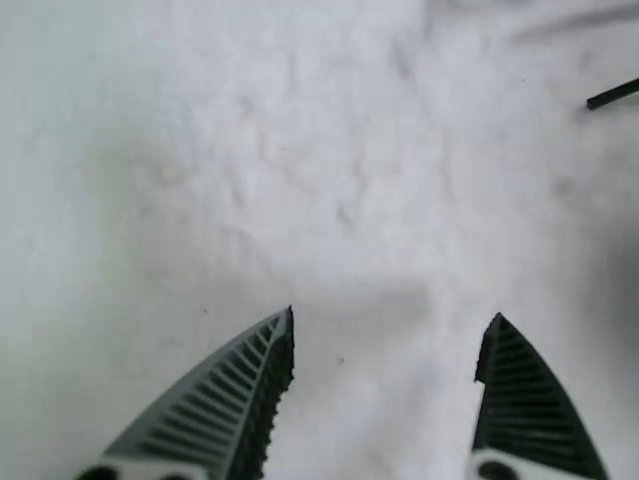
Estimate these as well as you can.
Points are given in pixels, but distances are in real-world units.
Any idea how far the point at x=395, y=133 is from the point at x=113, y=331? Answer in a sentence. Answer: The vector from the point at x=395, y=133 to the point at x=113, y=331 has a length of 0.114 m.
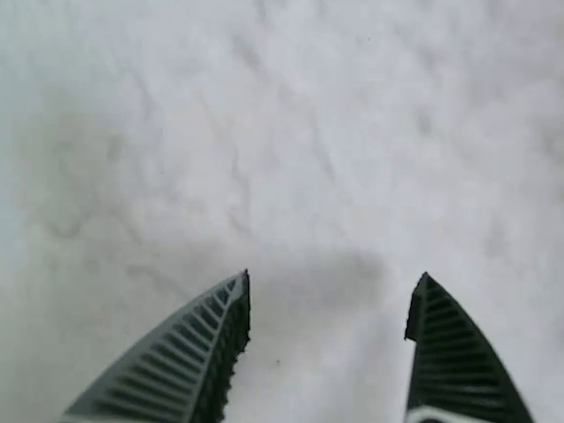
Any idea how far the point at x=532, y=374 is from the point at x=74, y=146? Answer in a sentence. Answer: The vector from the point at x=532, y=374 to the point at x=74, y=146 has a length of 0.155 m.
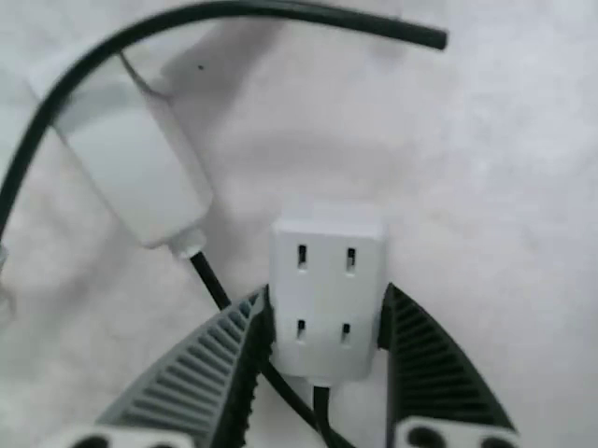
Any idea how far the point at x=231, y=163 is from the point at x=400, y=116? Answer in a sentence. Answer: The vector from the point at x=231, y=163 to the point at x=400, y=116 has a length of 0.046 m.
